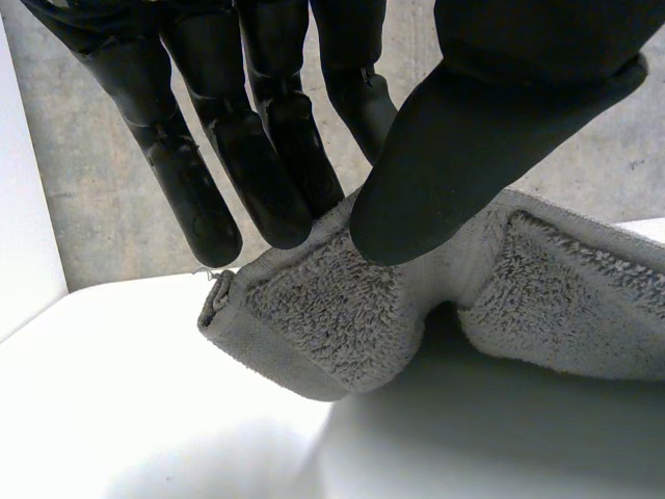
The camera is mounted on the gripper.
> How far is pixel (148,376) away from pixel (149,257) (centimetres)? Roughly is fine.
Approximately 34 centimetres
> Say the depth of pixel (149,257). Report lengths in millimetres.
Approximately 623 millimetres
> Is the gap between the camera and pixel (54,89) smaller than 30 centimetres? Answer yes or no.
No
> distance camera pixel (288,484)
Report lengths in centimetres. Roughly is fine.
Approximately 21 centimetres
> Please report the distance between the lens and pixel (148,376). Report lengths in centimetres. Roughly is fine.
Approximately 33 centimetres
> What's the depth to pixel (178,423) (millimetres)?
Approximately 264 millimetres
